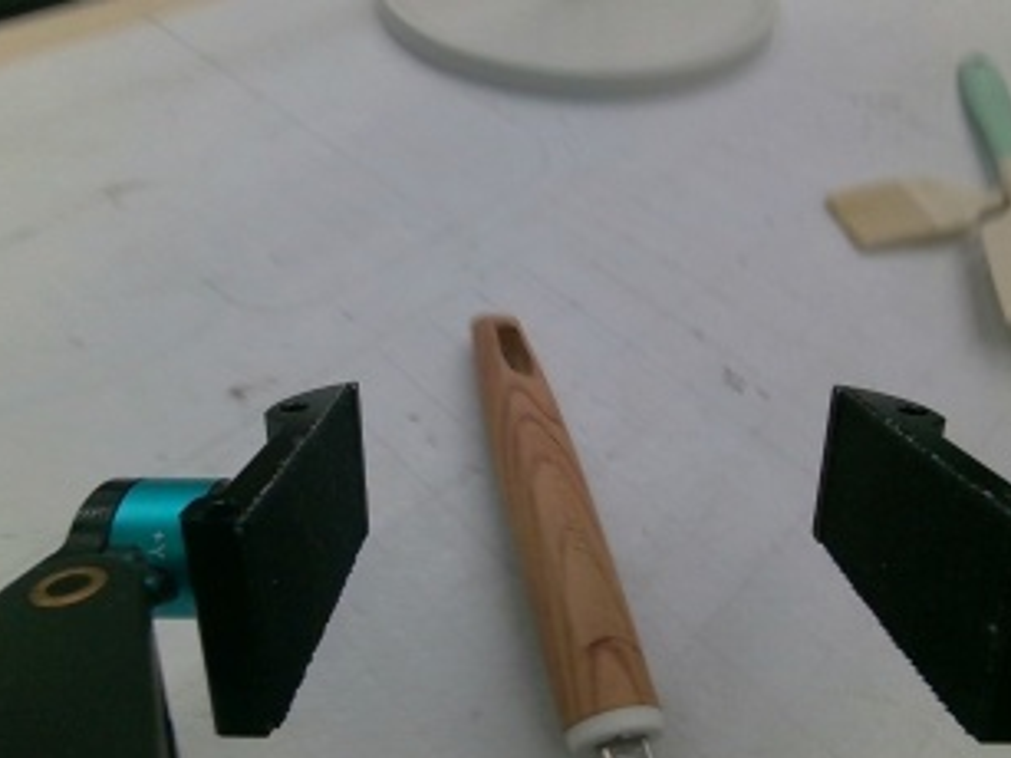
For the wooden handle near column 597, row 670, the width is 2 cm.
